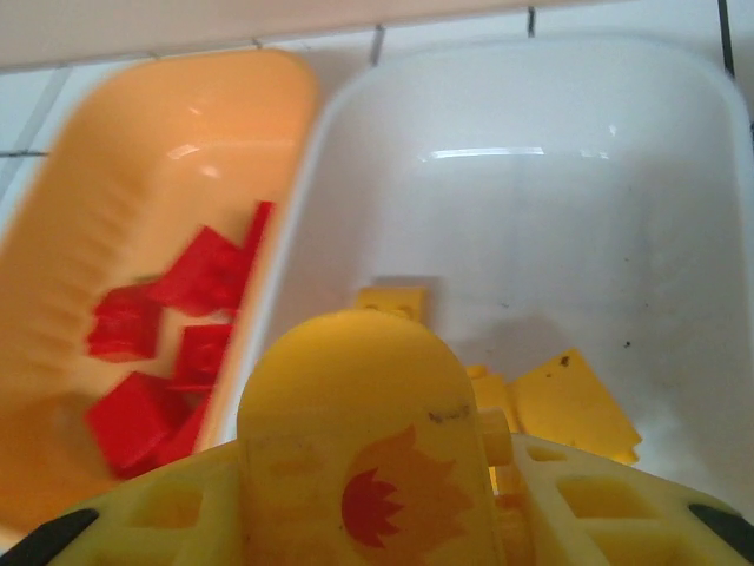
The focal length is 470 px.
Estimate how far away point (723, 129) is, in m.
0.16
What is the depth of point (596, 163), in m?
0.23
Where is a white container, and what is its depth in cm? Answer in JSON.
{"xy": [563, 183], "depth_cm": 23.3}
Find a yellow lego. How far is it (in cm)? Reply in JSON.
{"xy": [404, 301], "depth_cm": 21.6}
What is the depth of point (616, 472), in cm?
7.0
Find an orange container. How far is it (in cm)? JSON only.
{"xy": [186, 140], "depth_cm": 30.4}
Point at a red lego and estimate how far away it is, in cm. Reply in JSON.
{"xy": [124, 335], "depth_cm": 24.8}
